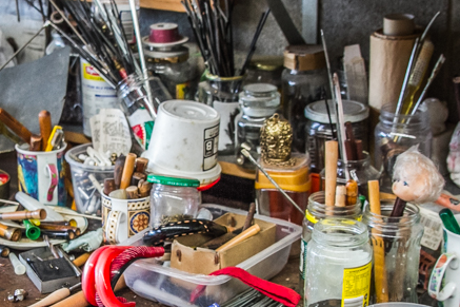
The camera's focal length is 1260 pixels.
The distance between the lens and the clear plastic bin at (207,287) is 174 cm.
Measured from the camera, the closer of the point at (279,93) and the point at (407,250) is the point at (407,250).
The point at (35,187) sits 210 cm from the camera.
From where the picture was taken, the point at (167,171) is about 187 cm away.
